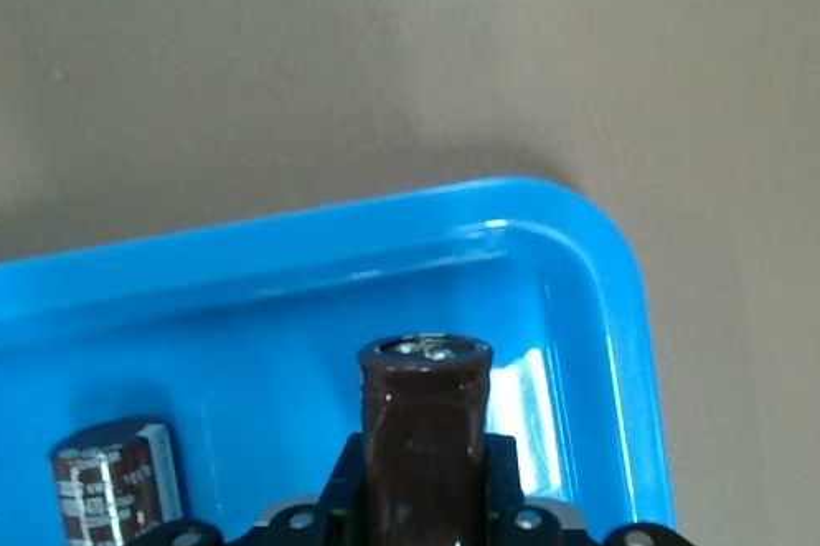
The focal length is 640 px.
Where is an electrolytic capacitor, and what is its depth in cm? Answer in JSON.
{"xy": [424, 444], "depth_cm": 12.9}
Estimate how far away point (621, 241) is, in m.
0.169
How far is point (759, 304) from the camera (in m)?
0.208
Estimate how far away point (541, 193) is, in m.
0.164
